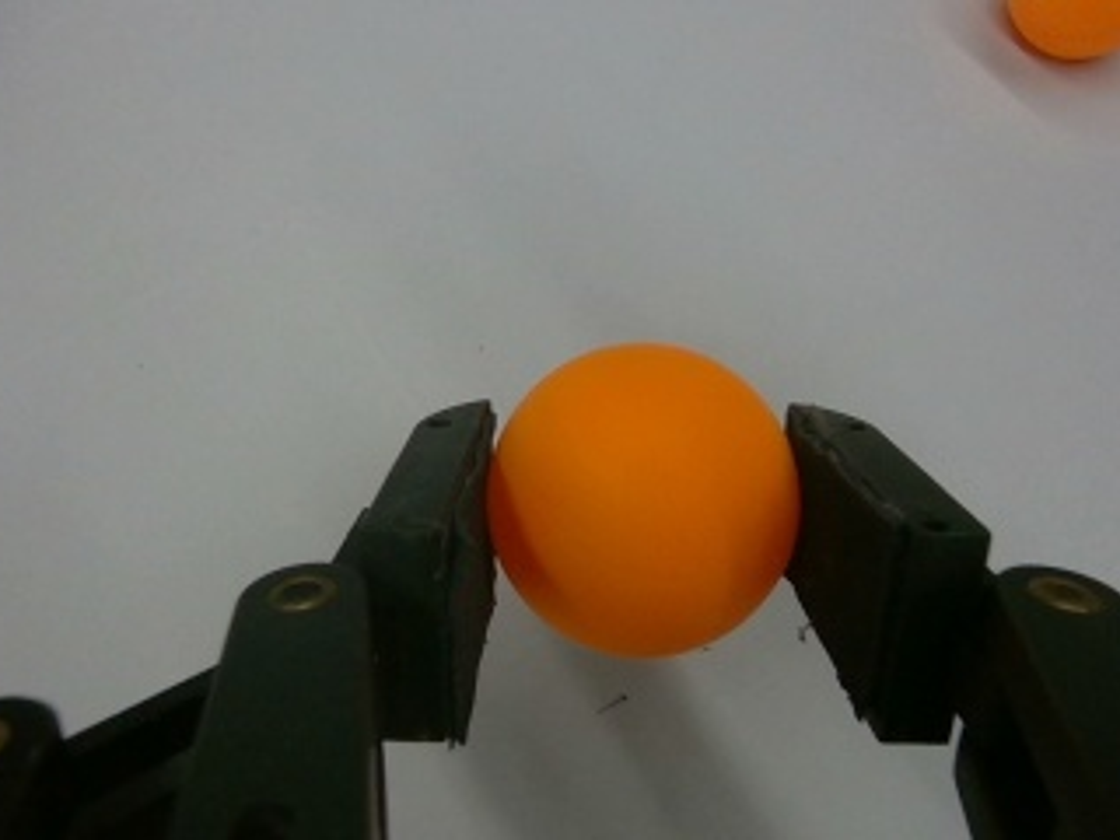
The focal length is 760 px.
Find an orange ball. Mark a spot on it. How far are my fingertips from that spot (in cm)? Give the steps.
Where the fingertips would meet: pixel (636, 463), depth ≈ 11.2 cm
Orange ball: pixel (642, 498), depth ≈ 7.1 cm
Ahead = object depth − fingertip depth = 7.1 − 11.2 = -4.1 cm
Right of the fingertips ≈ -0.3 cm
Down from the fingertips ≈ 0.1 cm
Distance = √(ahead² + right² + down²) = √((-4.1)² + (-0.3)² + 0.1²) = 4.1 cm
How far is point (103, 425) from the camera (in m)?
0.148
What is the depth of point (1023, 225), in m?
0.179
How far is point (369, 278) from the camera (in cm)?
16.3
